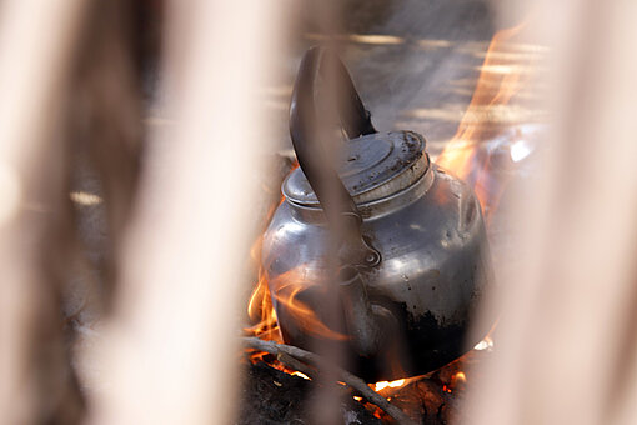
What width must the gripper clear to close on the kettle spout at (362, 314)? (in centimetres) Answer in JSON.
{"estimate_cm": 3.3}

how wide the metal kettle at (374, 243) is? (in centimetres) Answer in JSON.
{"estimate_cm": 18.9}

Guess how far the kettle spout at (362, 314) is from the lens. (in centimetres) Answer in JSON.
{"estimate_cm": 67.3}

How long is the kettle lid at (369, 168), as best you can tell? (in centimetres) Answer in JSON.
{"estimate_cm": 12.6}

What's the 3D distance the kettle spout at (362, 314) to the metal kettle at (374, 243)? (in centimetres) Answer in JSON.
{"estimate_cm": 6.6}

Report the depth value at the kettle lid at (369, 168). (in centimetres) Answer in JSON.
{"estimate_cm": 71.7}

